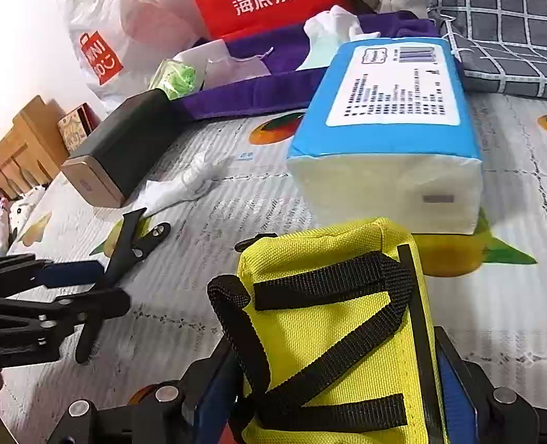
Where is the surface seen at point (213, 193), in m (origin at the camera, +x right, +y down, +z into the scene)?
(-0.047, -0.022, 0.248)

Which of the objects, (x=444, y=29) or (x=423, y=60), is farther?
(x=444, y=29)

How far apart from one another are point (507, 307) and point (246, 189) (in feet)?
0.611

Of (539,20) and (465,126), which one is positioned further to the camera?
(539,20)

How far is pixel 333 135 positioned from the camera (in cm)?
14.4

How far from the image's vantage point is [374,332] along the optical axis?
9.5 centimetres

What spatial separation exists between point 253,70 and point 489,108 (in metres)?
0.292

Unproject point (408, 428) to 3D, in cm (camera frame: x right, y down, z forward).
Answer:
(3.7, 6.1, 7.4)

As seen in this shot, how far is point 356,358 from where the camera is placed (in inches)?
3.61

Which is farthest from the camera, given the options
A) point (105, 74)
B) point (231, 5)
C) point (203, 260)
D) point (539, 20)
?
point (105, 74)

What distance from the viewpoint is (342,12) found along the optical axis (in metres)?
0.308

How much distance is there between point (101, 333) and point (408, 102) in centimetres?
24.0

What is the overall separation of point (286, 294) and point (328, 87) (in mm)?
129

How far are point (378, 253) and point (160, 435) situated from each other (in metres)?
0.090

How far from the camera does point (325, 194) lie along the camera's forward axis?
0.157 metres

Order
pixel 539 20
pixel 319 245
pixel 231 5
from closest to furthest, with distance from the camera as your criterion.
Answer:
1. pixel 319 245
2. pixel 539 20
3. pixel 231 5

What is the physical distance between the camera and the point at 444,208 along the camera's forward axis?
0.450 ft

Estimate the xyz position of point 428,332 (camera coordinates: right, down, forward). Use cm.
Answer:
(4.9, 3.5, 9.0)

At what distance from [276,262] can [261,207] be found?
0.104 metres

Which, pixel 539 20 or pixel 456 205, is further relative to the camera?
pixel 539 20

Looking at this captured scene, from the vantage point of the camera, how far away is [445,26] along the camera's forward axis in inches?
10.55

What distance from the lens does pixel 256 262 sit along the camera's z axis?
11.8 centimetres

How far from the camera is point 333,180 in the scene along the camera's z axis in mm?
148
